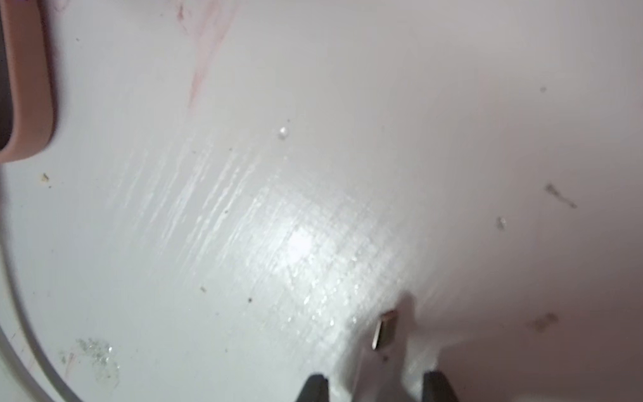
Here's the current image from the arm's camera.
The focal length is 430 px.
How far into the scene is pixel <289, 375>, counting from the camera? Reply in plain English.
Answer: The camera is separated from pixel <289, 375> by 11.6 centimeters.
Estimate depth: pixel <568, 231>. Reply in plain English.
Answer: The distance between the camera and pixel <568, 231> comes out to 8.2 centimeters.
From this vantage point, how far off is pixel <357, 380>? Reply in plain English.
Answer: Along the camera's viewing axis, pixel <357, 380> is 10.6 centimeters out.
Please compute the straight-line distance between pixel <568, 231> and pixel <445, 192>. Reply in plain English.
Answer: The 3D distance between pixel <568, 231> and pixel <445, 192> comes to 2.6 centimeters.
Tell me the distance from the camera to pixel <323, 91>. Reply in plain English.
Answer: The distance from the camera to pixel <323, 91> is 9.9 centimeters.
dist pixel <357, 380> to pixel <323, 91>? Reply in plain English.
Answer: The actual distance between pixel <357, 380> and pixel <323, 91> is close to 6.5 centimeters.
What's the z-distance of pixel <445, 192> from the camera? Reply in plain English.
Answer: The z-distance from the camera to pixel <445, 192> is 9.1 centimeters.
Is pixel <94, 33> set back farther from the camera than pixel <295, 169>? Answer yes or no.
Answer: Yes
